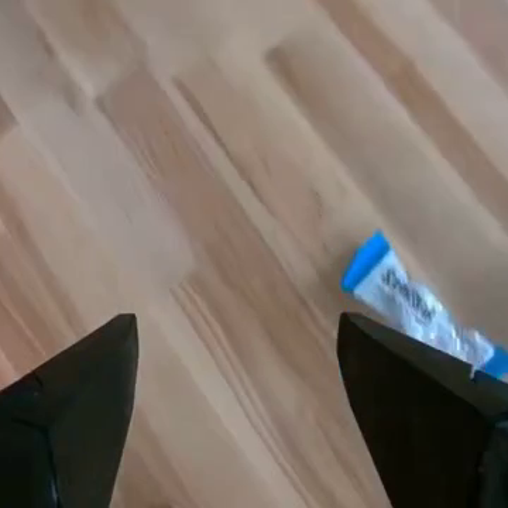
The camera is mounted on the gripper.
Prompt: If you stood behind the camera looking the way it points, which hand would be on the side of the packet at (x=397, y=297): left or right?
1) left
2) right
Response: 2

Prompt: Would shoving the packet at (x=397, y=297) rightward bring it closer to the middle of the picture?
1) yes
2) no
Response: 2

